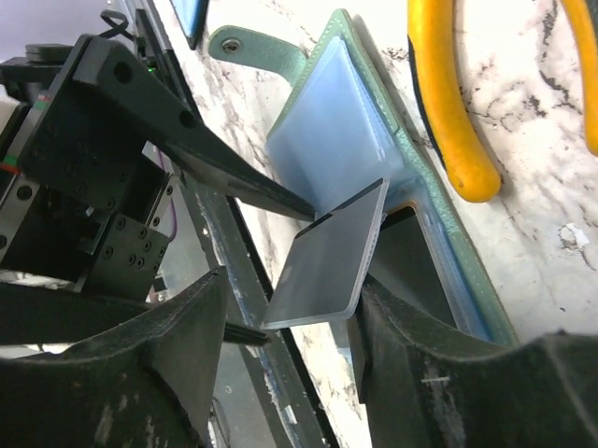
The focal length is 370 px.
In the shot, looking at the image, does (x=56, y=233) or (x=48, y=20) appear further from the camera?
(x=48, y=20)

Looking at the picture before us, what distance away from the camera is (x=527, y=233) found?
0.113 meters

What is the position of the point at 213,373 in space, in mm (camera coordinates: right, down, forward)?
(-30, 50, 123)

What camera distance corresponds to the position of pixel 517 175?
111 millimetres

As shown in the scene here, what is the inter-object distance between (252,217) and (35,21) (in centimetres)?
57.8

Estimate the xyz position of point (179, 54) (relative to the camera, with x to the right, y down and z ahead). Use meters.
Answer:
(-0.121, -0.170, 0.359)

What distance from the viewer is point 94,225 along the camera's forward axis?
17.4 centimetres

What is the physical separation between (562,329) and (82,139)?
7.23 inches

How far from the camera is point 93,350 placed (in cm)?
7.0

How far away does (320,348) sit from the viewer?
249 mm

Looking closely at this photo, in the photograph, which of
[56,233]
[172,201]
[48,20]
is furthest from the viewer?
[48,20]

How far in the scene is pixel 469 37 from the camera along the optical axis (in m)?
0.114

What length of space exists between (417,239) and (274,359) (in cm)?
23.0

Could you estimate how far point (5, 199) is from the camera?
0.131 metres

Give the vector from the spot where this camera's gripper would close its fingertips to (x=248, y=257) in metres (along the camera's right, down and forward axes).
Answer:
(-0.043, 0.008, 0.182)

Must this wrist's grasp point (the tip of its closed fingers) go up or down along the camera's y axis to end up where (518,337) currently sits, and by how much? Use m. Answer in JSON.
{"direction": "down", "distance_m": 0.018}

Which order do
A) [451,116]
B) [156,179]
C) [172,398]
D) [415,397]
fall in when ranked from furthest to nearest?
[156,179]
[451,116]
[172,398]
[415,397]

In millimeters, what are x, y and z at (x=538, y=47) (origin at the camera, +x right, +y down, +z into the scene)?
(64, -49, 98)

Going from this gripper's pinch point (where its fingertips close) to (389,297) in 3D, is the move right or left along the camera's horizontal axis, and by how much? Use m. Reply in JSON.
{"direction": "right", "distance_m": 0.031}

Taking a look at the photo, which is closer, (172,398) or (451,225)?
(172,398)

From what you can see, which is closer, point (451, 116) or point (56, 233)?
point (451, 116)

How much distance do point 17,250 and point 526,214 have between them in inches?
7.23

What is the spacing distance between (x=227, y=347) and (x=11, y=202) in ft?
1.200

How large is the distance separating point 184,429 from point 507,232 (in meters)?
0.113

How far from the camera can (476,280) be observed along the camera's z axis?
0.431 feet

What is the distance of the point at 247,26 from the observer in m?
0.233

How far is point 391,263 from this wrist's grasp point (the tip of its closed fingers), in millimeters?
46
